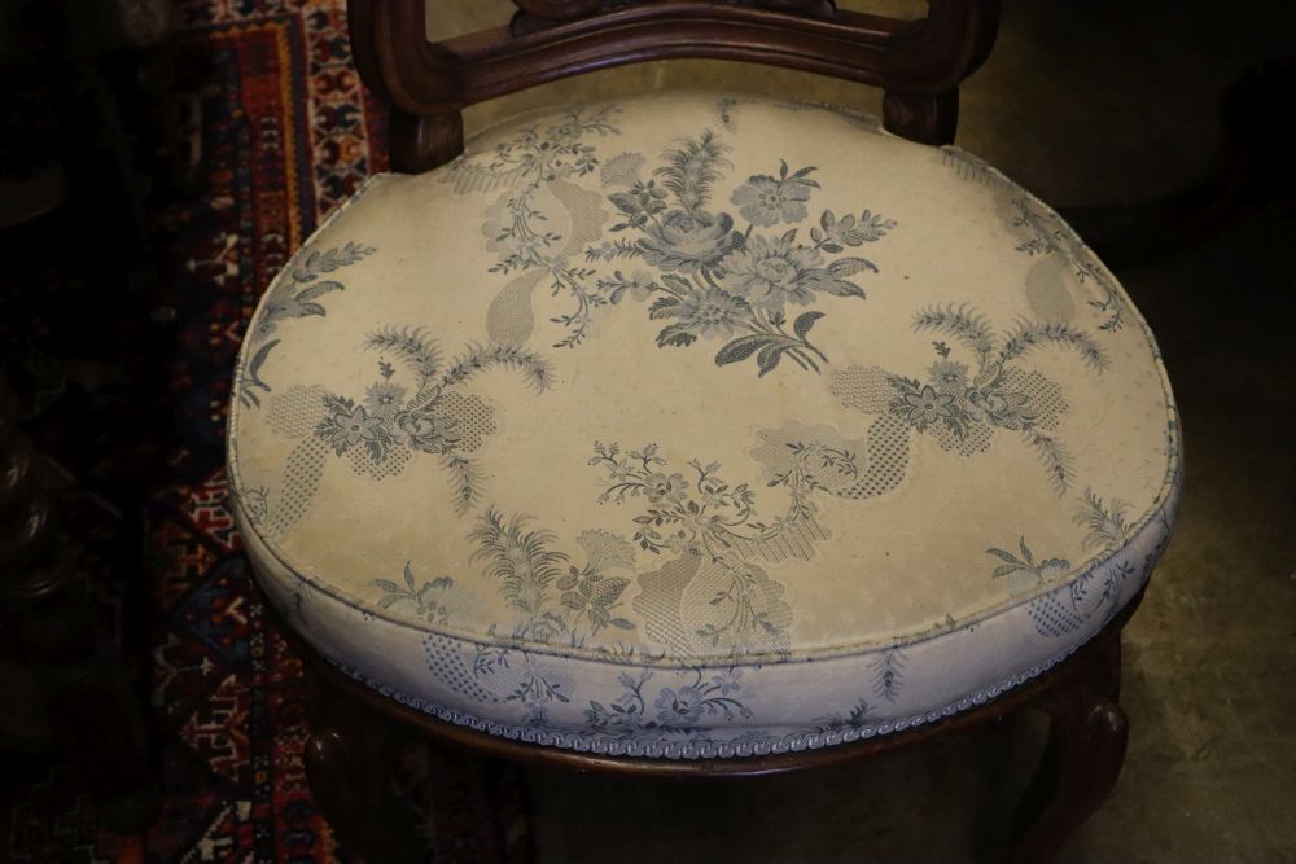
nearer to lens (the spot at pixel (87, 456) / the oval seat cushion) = oval seat cushion
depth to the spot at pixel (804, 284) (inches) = 47.0
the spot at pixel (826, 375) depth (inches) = 45.4
